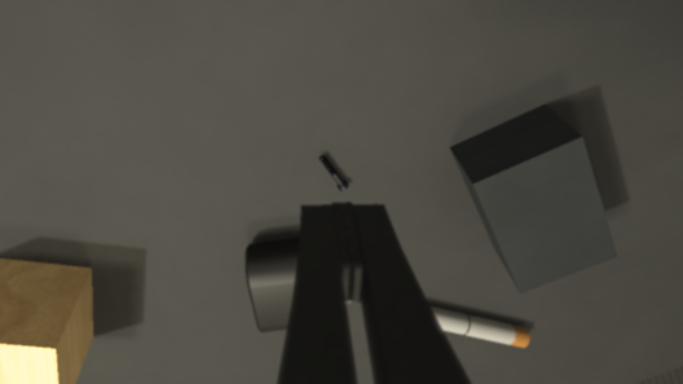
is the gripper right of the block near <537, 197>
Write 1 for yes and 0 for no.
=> 0
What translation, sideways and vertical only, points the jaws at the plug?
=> 1.7 cm to the left; 9.8 cm down.
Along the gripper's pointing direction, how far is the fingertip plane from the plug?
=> Roughly 8.5 cm.
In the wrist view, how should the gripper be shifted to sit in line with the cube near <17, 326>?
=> 12.2 cm to the left; 10.7 cm down.
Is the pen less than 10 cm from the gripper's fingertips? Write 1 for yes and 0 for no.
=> 0
